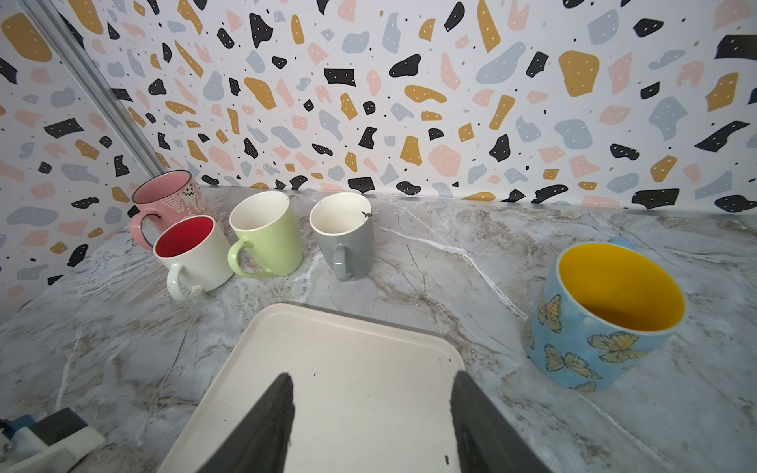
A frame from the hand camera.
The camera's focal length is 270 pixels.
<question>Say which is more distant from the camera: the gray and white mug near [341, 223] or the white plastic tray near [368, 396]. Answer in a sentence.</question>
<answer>Of the gray and white mug near [341, 223] and the white plastic tray near [368, 396], the camera is farther from the gray and white mug.</answer>
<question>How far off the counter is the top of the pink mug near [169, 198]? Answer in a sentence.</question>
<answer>Measured up from the counter, the highest point of the pink mug near [169, 198] is at 11.9 centimeters.</answer>
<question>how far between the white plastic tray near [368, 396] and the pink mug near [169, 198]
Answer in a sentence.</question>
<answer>The white plastic tray near [368, 396] and the pink mug near [169, 198] sit about 38.2 centimeters from each other.</answer>
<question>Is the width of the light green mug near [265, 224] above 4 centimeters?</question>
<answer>yep</answer>
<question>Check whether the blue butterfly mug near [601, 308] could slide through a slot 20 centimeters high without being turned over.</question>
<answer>yep</answer>
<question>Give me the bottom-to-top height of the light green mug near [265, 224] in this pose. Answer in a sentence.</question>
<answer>In this pose, the height of the light green mug near [265, 224] is 10.3 centimeters.</answer>
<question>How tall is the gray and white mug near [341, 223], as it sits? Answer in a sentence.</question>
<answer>As it sits, the gray and white mug near [341, 223] is 10.1 centimeters tall.</answer>
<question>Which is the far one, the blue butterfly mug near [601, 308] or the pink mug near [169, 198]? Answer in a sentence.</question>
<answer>As for the blue butterfly mug near [601, 308] and the pink mug near [169, 198], the farther away is the pink mug.</answer>
